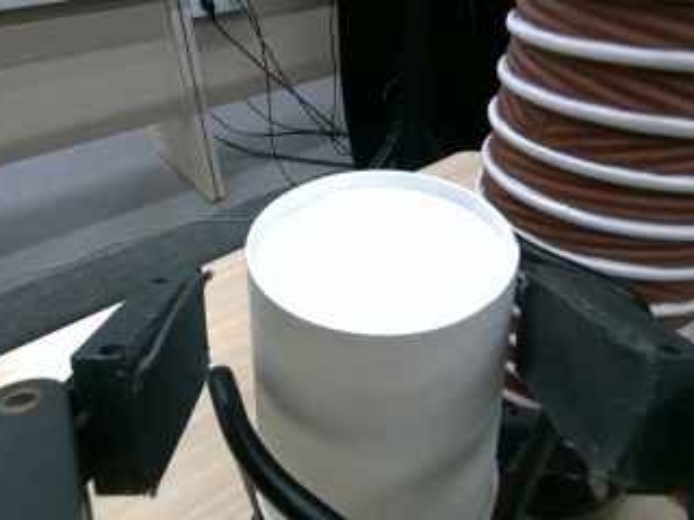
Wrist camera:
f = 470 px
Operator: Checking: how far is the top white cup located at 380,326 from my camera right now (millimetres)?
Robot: Roughly 75 millimetres.
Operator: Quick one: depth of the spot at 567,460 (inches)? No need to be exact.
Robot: I'd estimate 7 inches.
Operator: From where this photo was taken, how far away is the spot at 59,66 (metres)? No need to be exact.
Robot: Close to 1.15 metres.
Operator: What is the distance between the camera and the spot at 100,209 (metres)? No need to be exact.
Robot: Roughly 1.59 metres from the viewpoint.
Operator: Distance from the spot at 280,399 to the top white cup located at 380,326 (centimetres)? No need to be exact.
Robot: 3 centimetres or so.
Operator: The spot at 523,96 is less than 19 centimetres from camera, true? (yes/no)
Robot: Yes
